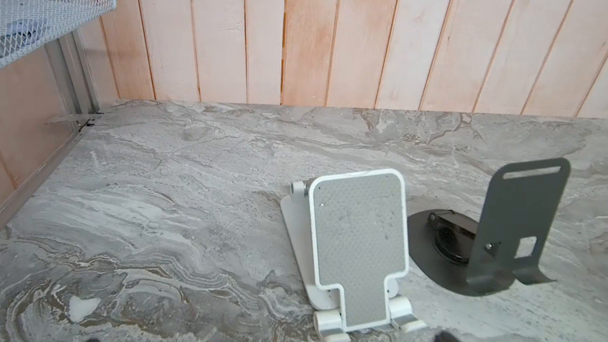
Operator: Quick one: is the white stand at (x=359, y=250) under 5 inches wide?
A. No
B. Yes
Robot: B
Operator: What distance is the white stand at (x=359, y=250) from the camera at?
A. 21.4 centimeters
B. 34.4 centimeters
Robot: A
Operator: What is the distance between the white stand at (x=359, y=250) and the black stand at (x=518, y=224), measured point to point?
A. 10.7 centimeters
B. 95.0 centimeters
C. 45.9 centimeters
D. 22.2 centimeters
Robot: A
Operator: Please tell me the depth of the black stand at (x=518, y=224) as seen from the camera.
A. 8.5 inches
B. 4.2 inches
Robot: A
